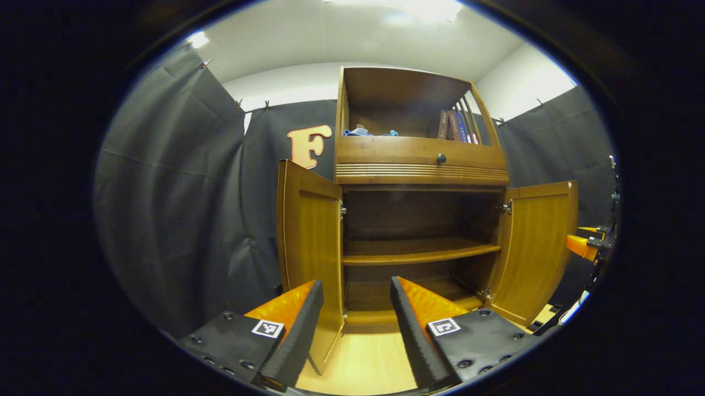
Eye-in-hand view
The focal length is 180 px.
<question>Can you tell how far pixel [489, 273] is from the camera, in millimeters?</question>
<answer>I'd say 461 millimeters.</answer>
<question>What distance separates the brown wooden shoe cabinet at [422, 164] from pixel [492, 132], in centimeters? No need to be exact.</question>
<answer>37 centimeters</answer>
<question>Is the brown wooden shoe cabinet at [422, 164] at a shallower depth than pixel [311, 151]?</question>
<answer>yes</answer>
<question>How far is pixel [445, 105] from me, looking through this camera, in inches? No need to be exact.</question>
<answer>About 28 inches from the camera.</answer>
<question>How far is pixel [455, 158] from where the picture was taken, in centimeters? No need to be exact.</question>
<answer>Looks like 43 centimeters.</answer>
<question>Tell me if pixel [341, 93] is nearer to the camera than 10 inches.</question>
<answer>no</answer>
